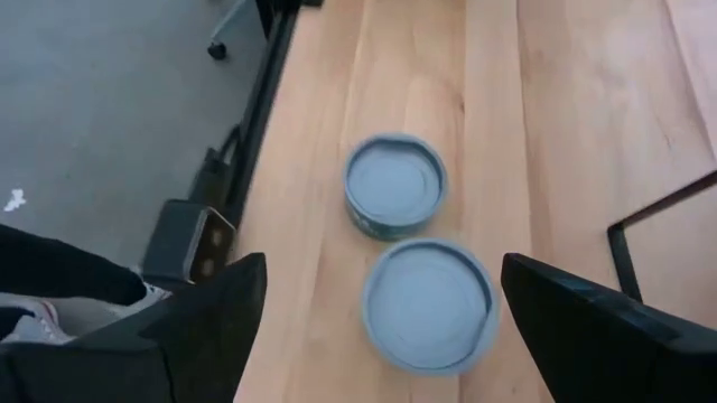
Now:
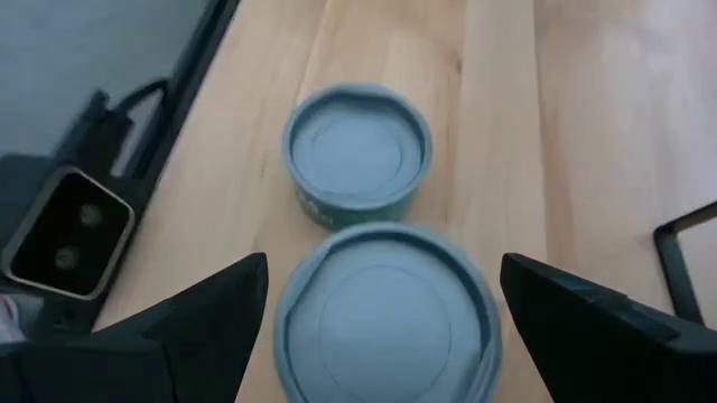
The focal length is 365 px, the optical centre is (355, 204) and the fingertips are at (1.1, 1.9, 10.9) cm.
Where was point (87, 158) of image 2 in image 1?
[210, 197]
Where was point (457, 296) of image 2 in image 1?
[470, 281]
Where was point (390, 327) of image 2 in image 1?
[429, 303]
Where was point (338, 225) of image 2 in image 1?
[383, 236]
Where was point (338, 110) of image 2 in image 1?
[378, 151]
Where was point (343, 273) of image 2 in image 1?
[398, 272]
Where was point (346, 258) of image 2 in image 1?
[399, 261]
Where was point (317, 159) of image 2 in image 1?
[366, 189]
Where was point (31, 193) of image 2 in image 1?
[192, 227]
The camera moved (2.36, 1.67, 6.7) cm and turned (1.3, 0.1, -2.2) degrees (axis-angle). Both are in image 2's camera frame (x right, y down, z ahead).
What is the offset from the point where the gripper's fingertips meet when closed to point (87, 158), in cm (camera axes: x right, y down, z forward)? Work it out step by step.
Match in image 1: (210, 197)
Lens distortion: small
Corrected for the turn = (210, 197) rotated by (-1.3, -0.1, 2.2) degrees = (210, 200)
Parallax in x = 210 - 87 = 123 px
Pixels from centre = 210 - 355 = -145 px
Depth = (focal length × move right - pixels from centre × move ahead) / parallax = (365 × 2.36 - (-145) × 6.7) / 123 = (861.4 - (-971.5)) / 123 = 1832.9 / 123 = 14.9 cm
Right of the camera = (x - centre x) × depth / focal length = (87 - 355) × 14.9 / 365 = -10.9 cm
Down from the camera = (y - centre y) × depth / focal length = (158 - 204) × 14.9 / 365 = -1.9 cm
From the fingertips = (right, down, depth) - fingertips = (-10.9, -1.9, 14.9) - (1.1, 1.9, 10.9) = (-12.0, -3.8, 4.0) cm
If I closed now, would that point be between the fingertips? no
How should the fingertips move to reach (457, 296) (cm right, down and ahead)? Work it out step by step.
Match in image 1: (470, 281)
Lens distortion: small
Corrected for the turn = (470, 281) rotated by (-1.3, -0.1, 2.2) degrees = (467, 294)
Parallax in x = 467 - 457 = 10 px
Pixels from centre = 467 - 355 = 112 px
Depth = (focal length × move right - pixels from centre × move ahead) / parallax = (365 × 2.36 - 112 × 6.7) / 10 = (861.4 - 750.4) / 10 = 111 / 10 = 11.1 cm
Right of the camera = (x - centre x) × depth / focal length = (457 - 355) × 11.1 / 365 = 3.1 cm
Down from the camera = (y - centre y) × depth / focal length = (296 - 204) × 11.1 / 365 = 2.8 cm
From the fingertips = (right, down, depth) - fingertips = (3.1, 2.8, 11.1) - (1.1, 1.9, 10.9) = (2.0, 0.9, 0.2) cm
If I closed now, would that point be between the fingertips? maybe
